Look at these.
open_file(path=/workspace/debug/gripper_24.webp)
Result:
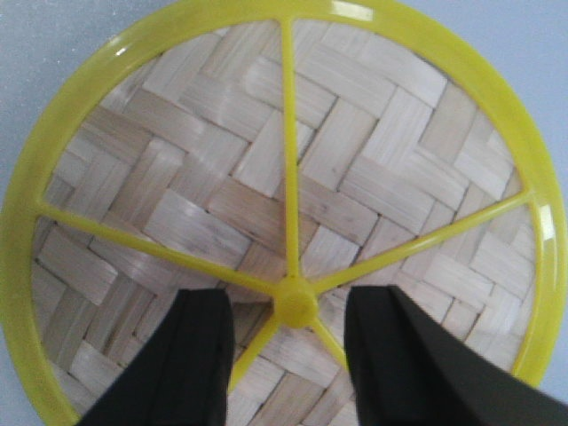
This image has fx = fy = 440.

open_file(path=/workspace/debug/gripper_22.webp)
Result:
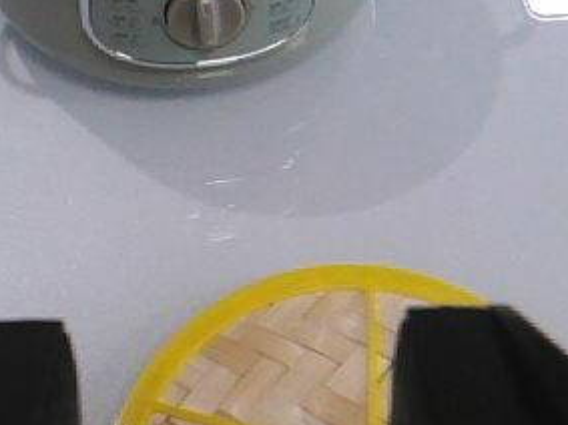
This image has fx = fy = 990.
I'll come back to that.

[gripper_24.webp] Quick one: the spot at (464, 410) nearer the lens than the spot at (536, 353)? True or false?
True.
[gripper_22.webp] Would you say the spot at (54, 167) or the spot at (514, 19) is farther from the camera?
It's the spot at (514, 19).
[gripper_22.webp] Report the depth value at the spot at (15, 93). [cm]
The depth is 56.1 cm.
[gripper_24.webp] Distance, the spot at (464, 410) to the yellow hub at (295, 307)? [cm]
Just about 7.7 cm.
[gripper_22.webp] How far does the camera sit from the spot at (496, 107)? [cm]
About 57.4 cm from the camera.
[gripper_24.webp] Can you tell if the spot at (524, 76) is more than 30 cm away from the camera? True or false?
False.
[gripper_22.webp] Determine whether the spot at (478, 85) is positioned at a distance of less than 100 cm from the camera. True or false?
True.
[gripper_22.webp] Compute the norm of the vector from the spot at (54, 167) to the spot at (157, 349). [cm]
Roughly 12.4 cm in a straight line.
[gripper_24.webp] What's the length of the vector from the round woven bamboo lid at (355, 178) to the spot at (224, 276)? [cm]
Just about 5.7 cm.
